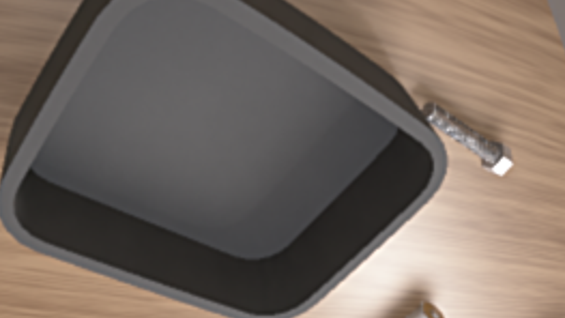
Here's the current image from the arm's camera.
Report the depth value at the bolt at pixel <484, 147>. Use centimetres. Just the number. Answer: 18.7
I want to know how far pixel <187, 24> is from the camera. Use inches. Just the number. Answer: 5.7
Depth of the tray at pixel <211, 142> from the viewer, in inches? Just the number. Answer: 6.6
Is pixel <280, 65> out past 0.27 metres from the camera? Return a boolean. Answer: False
